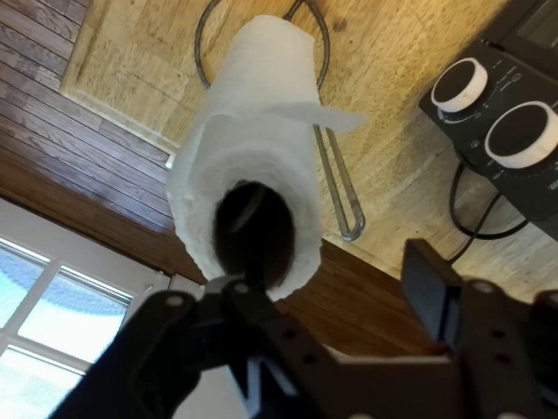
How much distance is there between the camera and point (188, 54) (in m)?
0.400

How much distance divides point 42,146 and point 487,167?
1507 mm

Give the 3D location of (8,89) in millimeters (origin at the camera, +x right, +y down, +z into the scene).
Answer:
(-875, -387, 1340)

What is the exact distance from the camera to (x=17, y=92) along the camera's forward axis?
1.345 metres

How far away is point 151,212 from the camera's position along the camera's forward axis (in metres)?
1.598

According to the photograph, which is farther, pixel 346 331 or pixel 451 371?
pixel 346 331

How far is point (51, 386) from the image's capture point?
120.6 centimetres

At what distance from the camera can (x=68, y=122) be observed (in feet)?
4.597

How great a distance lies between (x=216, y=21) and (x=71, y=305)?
1356 millimetres

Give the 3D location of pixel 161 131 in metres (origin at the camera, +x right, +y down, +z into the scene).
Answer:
(-0.123, -0.081, 0.442)

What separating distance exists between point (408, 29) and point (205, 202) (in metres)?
0.319

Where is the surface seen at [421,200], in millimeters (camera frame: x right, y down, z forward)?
(161, -10, 493)

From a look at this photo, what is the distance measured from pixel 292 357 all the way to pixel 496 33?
37.3 cm

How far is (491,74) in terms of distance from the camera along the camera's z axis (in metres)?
0.343

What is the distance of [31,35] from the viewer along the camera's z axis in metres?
1.254

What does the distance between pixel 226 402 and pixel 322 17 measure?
1.395 metres

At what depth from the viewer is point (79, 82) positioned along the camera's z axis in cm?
41.3

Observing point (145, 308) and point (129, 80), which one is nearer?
point (145, 308)

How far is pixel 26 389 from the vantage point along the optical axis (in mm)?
1163

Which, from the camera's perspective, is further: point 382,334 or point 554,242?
point 382,334

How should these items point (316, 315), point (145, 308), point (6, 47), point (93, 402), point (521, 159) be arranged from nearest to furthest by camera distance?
point (93, 402), point (145, 308), point (521, 159), point (6, 47), point (316, 315)

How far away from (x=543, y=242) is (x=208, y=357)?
528 millimetres

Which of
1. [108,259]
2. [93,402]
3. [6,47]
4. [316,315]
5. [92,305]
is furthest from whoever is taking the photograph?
[316,315]
